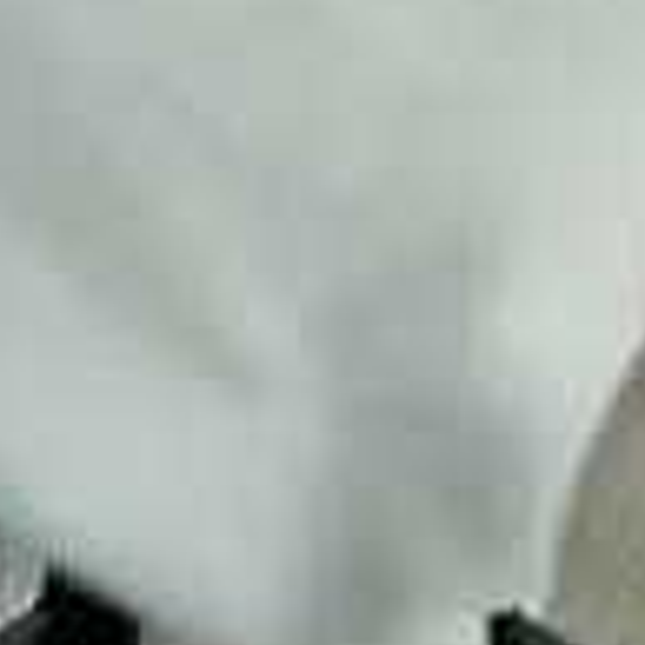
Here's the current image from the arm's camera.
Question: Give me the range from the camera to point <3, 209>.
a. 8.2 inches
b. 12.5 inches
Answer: b

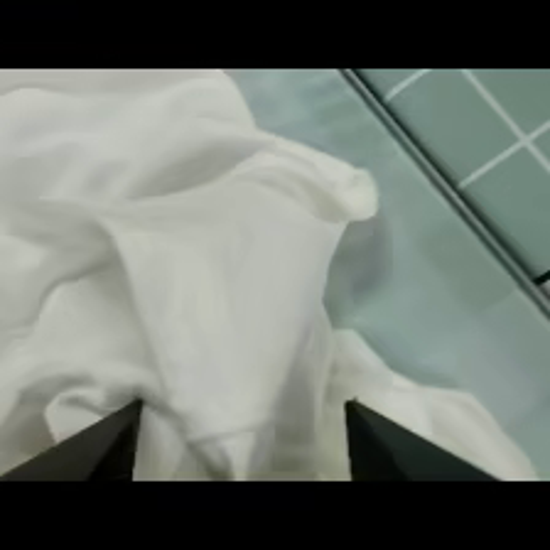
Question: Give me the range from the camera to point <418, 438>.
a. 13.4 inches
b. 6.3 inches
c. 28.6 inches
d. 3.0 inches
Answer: b

